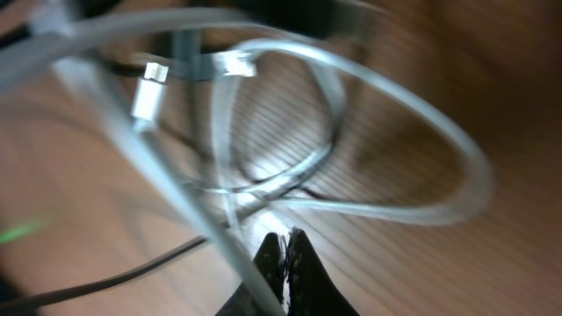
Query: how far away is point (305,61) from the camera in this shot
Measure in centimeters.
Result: Approximately 13.3 cm.
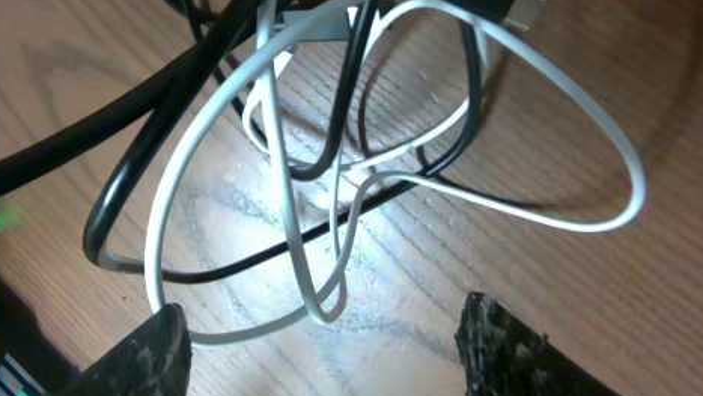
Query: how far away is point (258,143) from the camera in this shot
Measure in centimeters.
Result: Approximately 21.8 cm.
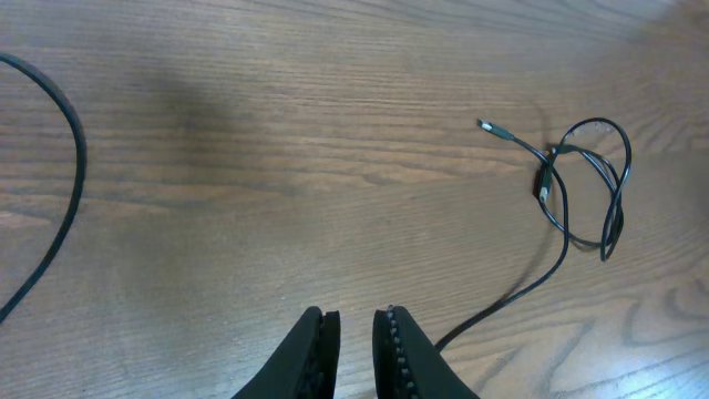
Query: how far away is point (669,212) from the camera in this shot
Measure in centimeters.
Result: Approximately 49.9 cm.
